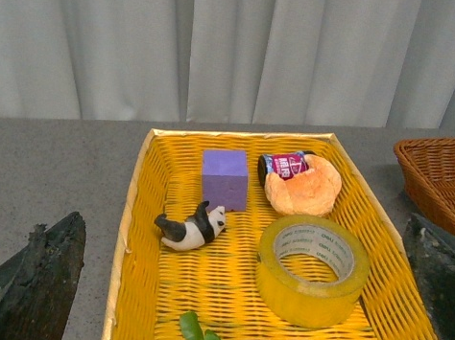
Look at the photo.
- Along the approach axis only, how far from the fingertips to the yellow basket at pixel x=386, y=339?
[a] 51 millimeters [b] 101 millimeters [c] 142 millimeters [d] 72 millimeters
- c
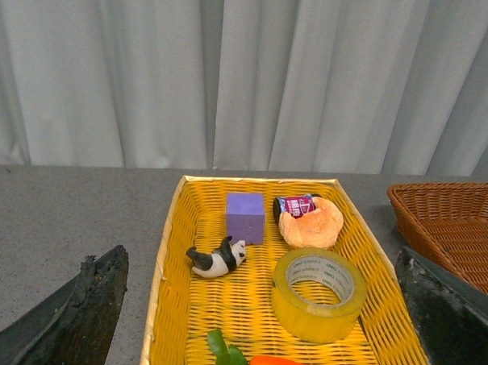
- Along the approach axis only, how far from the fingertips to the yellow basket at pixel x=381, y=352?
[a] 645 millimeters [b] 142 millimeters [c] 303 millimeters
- b
